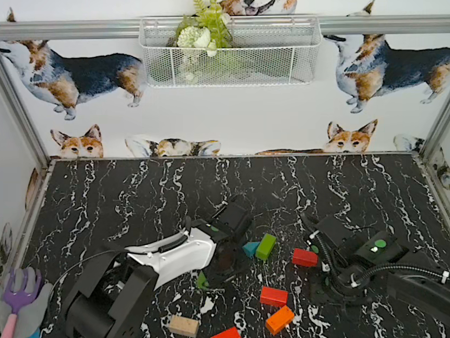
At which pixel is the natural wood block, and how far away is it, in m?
(186, 326), 0.877 m
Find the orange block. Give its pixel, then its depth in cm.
(281, 320), 88.8 cm
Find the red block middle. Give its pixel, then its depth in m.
(270, 297), 0.923 m
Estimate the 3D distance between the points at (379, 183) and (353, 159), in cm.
11.2
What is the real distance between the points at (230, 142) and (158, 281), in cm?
78.2
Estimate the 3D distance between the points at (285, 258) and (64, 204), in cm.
63.0
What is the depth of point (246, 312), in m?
0.928
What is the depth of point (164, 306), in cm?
93.9
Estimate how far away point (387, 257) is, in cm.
56.7
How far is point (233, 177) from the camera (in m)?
1.194
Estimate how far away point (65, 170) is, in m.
1.229
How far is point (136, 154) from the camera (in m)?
1.267
